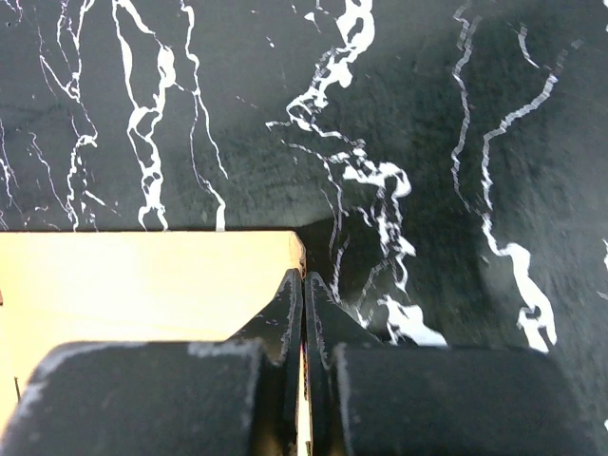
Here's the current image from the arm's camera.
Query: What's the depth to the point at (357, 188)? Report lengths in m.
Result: 0.178 metres
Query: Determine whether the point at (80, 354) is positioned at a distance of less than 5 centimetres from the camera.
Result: Yes
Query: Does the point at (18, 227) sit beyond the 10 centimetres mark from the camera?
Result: Yes
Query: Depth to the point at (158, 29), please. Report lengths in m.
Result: 0.201 metres
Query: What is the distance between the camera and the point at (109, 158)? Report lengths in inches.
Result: 8.9 inches
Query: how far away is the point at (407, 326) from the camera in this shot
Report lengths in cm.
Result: 18.0 centimetres
